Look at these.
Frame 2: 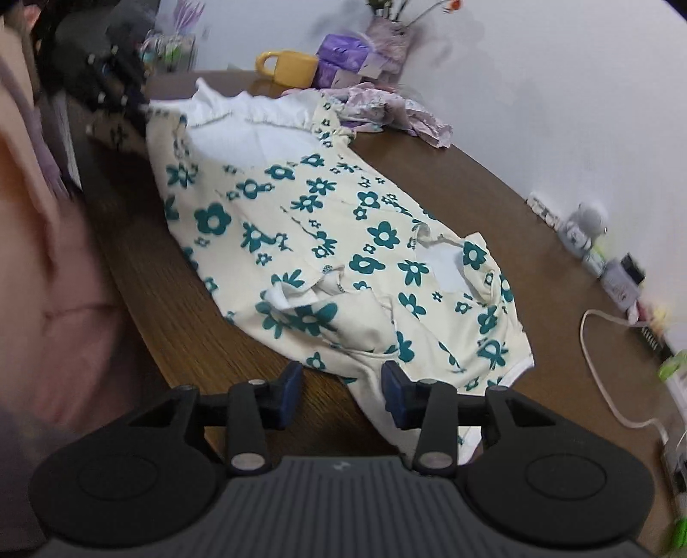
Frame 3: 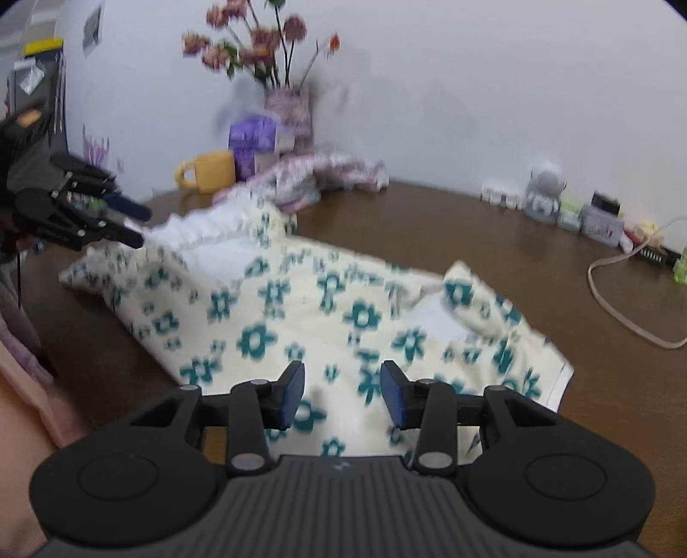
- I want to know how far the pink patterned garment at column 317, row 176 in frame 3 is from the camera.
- Roughly 22.0 inches.
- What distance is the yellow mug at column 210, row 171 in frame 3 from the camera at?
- It's 24.9 inches away.
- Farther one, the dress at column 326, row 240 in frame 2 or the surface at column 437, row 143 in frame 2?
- The surface at column 437, row 143 in frame 2 is further.
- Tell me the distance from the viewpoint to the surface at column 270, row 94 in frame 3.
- Close to 27.8 inches.
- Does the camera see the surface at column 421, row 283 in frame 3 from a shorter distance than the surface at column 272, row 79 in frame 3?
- Yep.
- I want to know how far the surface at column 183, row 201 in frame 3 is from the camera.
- 24.1 inches, roughly.
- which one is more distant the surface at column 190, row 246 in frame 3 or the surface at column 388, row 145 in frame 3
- The surface at column 388, row 145 in frame 3 is more distant.
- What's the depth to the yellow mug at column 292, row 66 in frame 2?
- Its depth is about 22.7 inches.
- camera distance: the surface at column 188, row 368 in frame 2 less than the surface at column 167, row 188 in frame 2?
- Yep.
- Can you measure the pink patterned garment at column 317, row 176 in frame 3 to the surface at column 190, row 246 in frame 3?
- Looks like 10.7 inches.
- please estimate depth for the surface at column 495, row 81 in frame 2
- Looks like 23.8 inches.
